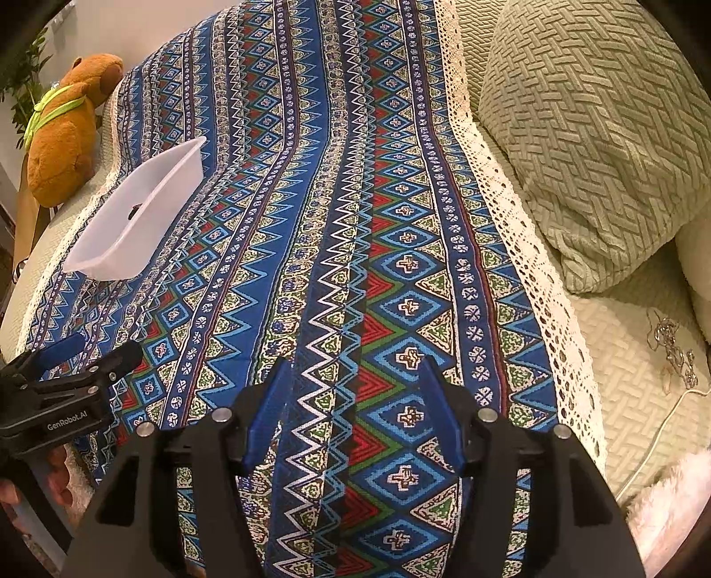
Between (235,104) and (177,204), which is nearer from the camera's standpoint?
(177,204)

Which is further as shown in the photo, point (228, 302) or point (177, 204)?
point (177, 204)

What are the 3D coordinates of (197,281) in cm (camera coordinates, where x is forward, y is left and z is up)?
(23.6, 15.4, 1.4)

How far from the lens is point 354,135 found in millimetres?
357

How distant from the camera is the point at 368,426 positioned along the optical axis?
0.440 ft

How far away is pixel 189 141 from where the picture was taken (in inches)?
13.78

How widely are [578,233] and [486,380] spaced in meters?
0.136

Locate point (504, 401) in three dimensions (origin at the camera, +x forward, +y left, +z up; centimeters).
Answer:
(12.6, -8.3, -5.9)

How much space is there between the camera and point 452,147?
0.300m

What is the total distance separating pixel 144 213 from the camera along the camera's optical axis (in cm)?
24.9

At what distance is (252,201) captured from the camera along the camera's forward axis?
0.976 ft

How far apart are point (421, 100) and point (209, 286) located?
0.390m

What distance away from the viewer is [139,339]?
20.3 centimetres

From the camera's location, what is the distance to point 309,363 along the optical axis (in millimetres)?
166

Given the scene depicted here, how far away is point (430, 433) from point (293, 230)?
0.208 m

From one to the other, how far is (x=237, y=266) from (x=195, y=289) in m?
0.048

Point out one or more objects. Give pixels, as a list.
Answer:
- thin silver chain (671,351)
- white cable (653,447)
- green textured pillow (600,133)

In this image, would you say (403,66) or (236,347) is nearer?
(236,347)
